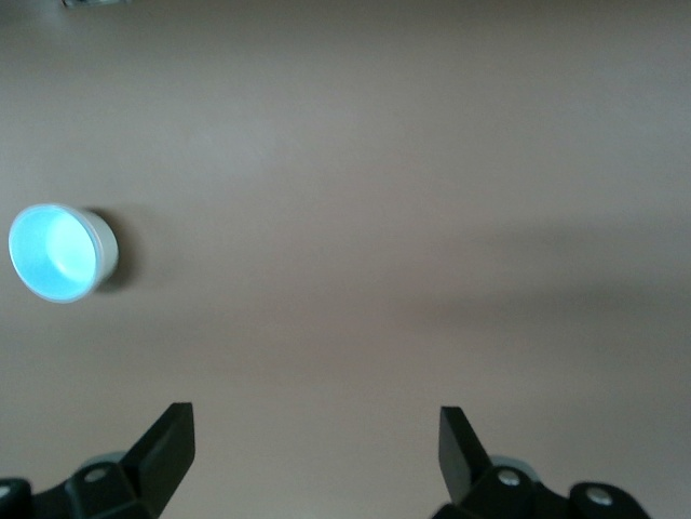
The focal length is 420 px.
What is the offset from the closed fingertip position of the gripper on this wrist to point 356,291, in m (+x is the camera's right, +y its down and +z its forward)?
(0.022, -0.021, 0.369)

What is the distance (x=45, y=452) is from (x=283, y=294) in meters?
0.49

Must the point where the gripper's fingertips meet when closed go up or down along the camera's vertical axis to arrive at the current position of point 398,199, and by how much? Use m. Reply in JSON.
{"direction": "up", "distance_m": 0.134}

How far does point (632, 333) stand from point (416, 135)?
34.9 centimetres

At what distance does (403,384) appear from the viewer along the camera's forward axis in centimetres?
55.0

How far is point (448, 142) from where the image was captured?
0.48 meters

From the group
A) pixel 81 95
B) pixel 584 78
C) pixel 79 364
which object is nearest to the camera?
pixel 584 78

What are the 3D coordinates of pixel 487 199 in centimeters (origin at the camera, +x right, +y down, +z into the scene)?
(16.2, -7.2, 48.7)

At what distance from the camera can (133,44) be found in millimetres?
512

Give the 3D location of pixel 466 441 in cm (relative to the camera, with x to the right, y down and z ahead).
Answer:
(3.5, 5.3, 12.2)

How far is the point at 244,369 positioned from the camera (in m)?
0.58

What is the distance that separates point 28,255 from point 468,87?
0.58 metres

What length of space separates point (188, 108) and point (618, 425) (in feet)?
2.19

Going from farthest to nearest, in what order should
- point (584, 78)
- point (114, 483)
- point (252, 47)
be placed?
point (252, 47) → point (584, 78) → point (114, 483)

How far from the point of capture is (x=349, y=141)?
0.50 m

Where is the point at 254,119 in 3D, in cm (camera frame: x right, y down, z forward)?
(-11.5, -17.3, 50.9)

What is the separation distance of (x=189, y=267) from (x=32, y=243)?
0.647 ft

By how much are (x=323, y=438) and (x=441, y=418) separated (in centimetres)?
48.2

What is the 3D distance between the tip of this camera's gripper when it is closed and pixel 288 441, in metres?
0.48

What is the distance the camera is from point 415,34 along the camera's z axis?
465 mm

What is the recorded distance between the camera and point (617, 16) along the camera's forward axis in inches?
17.09

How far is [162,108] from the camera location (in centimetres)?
52.3

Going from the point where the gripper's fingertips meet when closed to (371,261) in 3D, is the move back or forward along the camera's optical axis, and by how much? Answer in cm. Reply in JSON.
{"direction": "forward", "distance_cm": 35.8}

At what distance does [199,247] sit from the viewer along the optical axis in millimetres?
553

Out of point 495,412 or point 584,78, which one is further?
point 495,412

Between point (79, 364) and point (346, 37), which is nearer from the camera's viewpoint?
point (346, 37)

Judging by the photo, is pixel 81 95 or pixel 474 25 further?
pixel 81 95
